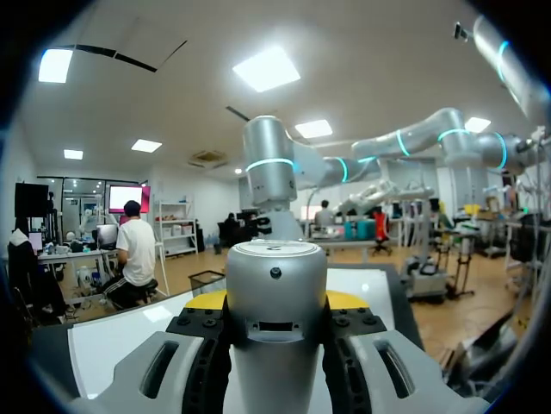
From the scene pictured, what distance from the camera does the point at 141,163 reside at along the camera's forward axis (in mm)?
3801

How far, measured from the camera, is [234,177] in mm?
6192

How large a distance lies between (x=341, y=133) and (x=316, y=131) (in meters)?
0.553

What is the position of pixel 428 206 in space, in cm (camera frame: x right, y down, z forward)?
(173.5, -8.2, 161.7)

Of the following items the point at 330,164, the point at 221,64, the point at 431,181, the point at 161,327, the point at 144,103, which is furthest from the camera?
the point at 431,181

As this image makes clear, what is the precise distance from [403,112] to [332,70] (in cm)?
162.7

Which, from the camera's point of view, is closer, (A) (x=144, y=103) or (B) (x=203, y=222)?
(A) (x=144, y=103)

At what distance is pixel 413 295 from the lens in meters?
1.428

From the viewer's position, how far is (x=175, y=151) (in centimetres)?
356.4

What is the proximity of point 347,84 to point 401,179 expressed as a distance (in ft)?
11.287

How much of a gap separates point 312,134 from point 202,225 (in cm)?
407.9

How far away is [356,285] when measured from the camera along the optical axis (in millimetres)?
542

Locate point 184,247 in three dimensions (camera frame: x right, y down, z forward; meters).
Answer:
(-2.701, 0.973, 4.614)

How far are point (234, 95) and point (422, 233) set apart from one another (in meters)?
2.963

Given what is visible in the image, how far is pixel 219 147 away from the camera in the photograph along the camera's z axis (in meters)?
3.761

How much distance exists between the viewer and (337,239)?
1693mm

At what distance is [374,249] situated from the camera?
393.6 centimetres

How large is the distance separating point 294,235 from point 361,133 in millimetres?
3798

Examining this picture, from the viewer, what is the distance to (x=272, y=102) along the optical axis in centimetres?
230.6

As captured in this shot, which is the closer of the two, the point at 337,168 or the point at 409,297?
the point at 337,168

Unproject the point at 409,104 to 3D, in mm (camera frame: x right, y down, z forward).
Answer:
(2068, -1739, 1974)

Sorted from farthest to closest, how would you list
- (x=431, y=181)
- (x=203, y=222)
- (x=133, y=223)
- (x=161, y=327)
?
1. (x=203, y=222)
2. (x=431, y=181)
3. (x=133, y=223)
4. (x=161, y=327)
